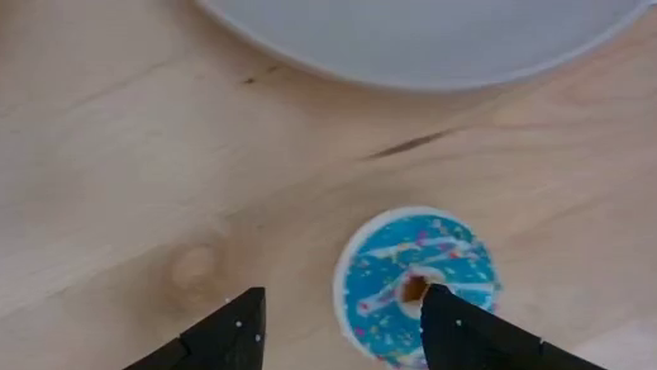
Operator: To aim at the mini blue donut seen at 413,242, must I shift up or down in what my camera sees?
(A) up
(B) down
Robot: (A) up
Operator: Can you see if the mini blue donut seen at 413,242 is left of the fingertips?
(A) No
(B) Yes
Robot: (A) No
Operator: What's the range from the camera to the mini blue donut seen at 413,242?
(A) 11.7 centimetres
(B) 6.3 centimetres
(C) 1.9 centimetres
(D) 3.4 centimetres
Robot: (A) 11.7 centimetres
